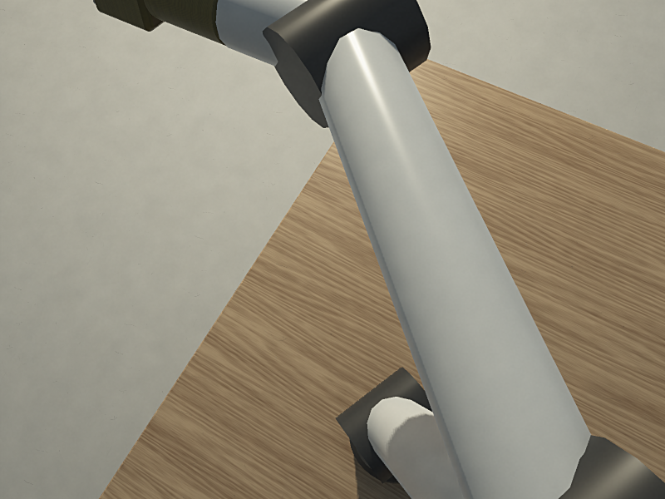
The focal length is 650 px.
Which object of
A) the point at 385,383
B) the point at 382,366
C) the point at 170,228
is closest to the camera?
the point at 385,383

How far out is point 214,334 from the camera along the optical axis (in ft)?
2.15

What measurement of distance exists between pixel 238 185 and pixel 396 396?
1.02 meters

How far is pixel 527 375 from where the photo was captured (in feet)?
0.69

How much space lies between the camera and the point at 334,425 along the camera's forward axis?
609 mm

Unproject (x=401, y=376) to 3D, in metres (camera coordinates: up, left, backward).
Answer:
(-0.098, -0.053, -0.501)

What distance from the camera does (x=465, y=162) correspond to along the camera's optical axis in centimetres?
69.7

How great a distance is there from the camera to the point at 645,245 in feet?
2.10

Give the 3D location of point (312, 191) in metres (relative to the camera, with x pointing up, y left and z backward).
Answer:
(0.063, 0.021, -0.705)

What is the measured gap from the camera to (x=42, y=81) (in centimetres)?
162.5

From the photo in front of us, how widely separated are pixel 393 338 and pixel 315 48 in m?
0.37

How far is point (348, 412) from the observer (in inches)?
19.67

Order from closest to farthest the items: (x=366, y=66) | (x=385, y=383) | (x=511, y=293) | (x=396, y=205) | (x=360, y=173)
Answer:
(x=511, y=293) → (x=396, y=205) → (x=360, y=173) → (x=366, y=66) → (x=385, y=383)

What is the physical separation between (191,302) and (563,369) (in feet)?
2.96

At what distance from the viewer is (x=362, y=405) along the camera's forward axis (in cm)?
49.7

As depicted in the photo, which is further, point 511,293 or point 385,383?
point 385,383

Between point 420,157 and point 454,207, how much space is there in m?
0.03

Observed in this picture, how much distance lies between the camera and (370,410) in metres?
0.49

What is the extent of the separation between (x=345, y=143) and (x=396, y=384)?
0.840ft

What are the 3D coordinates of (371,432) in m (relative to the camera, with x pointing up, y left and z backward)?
(-0.130, -0.028, -0.459)

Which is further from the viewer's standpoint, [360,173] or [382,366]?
[382,366]

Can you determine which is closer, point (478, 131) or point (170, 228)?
point (478, 131)

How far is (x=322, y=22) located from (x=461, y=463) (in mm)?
215
